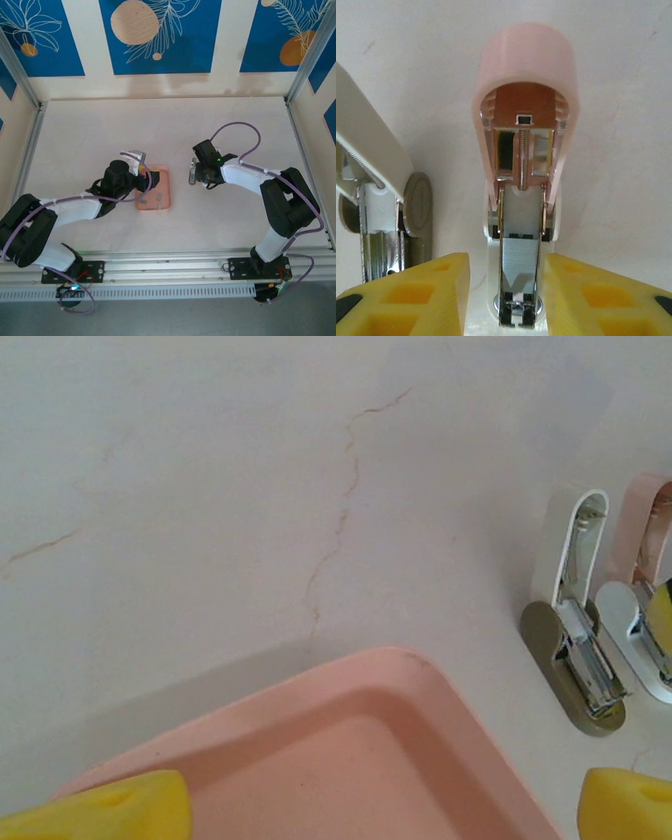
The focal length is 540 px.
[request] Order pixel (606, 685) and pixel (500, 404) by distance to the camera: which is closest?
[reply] Pixel (606, 685)
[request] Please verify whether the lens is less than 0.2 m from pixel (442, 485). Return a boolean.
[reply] False
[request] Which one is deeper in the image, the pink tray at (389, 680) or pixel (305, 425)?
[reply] Pixel (305, 425)
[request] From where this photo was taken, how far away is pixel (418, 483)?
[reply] 0.306 m
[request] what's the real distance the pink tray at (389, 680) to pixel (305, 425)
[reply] 0.174 m
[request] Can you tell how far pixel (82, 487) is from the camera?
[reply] 0.250 m
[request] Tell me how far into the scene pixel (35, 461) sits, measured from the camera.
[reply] 0.253 m
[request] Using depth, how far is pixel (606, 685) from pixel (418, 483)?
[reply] 0.148 m
